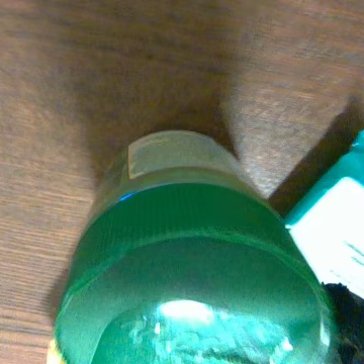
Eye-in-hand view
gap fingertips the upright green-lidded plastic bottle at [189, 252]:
3.4 cm
